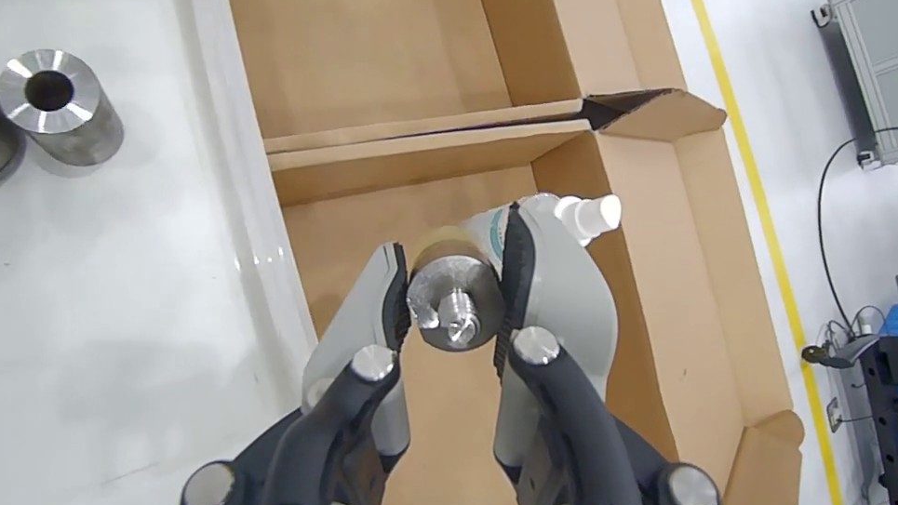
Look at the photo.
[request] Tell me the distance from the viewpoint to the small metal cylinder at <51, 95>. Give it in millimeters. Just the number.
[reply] 188
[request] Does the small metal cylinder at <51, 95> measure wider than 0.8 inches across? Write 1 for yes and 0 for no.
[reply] 1
